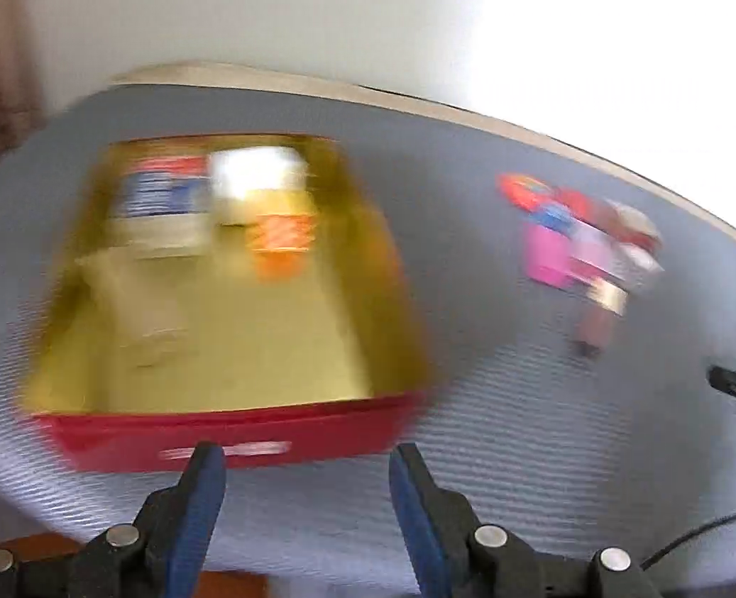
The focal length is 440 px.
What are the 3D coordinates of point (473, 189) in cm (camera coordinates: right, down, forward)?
(11.4, -11.7, 45.1)

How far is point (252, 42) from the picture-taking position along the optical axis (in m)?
0.56

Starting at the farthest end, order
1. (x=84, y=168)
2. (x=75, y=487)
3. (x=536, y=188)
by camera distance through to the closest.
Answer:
(x=536, y=188)
(x=84, y=168)
(x=75, y=487)

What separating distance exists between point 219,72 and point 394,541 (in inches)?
24.70

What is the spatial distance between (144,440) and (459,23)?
1.929 feet

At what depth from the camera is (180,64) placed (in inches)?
22.55

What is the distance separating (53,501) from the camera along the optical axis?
173 millimetres

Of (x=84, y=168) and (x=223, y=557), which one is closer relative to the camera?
(x=223, y=557)

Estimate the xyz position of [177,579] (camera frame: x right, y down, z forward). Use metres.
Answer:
(-0.034, 0.052, 0.063)

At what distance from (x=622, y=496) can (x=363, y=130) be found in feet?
1.50

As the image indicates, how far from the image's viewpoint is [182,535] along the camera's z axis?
0.233 ft

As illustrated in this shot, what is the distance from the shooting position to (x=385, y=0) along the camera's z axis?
48.8cm

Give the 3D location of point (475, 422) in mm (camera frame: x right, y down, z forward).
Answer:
(69, 77, 265)

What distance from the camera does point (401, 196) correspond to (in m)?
0.41

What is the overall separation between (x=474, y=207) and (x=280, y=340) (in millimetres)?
257

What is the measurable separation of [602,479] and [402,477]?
23.1 cm

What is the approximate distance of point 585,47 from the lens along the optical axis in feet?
1.55

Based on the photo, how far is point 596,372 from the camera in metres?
0.32

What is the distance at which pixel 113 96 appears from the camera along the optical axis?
19.49 inches

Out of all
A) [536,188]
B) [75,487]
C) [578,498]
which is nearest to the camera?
[75,487]

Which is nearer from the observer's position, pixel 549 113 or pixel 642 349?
pixel 642 349

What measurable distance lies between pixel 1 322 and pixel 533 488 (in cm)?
38.5

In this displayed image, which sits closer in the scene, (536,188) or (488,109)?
(536,188)
